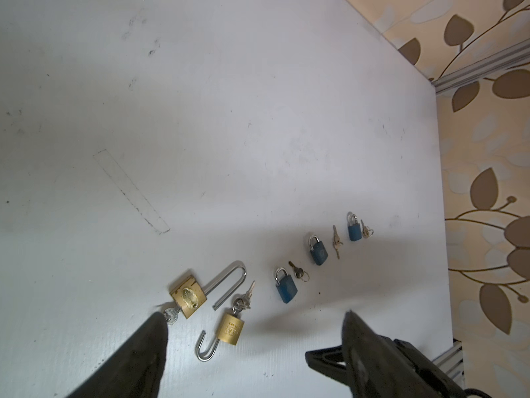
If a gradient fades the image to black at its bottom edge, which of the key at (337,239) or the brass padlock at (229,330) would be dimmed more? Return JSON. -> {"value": "the brass padlock"}
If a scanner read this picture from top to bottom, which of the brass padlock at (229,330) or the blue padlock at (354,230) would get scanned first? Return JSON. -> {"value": "the blue padlock"}
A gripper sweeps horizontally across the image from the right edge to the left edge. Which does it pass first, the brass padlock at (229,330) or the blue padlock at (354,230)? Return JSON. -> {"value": "the blue padlock"}
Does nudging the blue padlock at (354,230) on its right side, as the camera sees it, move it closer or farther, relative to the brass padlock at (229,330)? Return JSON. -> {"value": "closer"}
